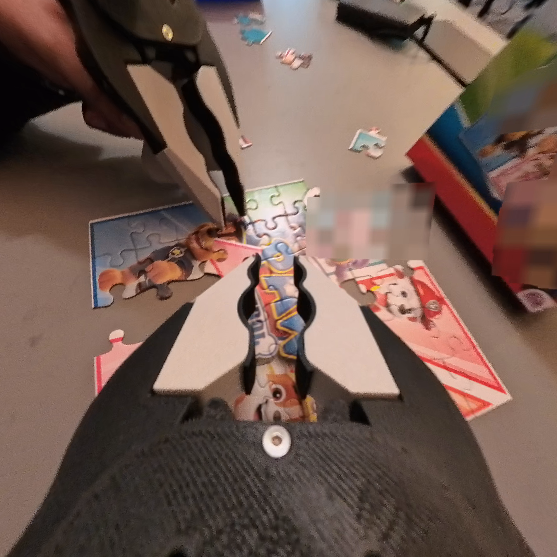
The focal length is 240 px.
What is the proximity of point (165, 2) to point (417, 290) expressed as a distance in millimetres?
255

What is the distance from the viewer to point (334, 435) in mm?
51

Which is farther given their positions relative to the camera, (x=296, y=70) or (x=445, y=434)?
(x=296, y=70)

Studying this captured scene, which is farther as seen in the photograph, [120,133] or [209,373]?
[120,133]

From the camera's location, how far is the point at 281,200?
0.23 meters

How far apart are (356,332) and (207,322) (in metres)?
0.05

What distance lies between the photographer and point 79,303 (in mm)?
171

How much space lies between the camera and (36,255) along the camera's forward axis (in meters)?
0.18

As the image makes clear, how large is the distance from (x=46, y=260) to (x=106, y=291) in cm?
5.7

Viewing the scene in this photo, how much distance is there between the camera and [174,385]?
6.4cm

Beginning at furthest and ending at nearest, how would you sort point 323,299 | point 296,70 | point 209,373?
point 296,70, point 323,299, point 209,373

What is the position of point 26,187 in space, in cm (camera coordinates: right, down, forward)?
(-22.4, -8.1, 20.9)

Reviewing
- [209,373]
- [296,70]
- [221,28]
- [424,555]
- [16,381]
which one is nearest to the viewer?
[424,555]

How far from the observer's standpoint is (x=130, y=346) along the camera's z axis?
0.16 meters

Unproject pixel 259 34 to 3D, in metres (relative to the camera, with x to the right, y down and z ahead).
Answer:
(-0.029, -0.367, 0.356)

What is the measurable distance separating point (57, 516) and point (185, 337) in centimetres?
4.4

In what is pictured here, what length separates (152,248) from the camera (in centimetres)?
19.4

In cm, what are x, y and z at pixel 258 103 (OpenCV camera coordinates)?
(-2.4, -21.3, 28.7)

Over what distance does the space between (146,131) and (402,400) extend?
0.18 m

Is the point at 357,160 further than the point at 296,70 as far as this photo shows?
No

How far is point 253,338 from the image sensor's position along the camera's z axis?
0.257ft

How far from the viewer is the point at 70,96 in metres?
0.20

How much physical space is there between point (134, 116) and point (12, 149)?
7.97 inches
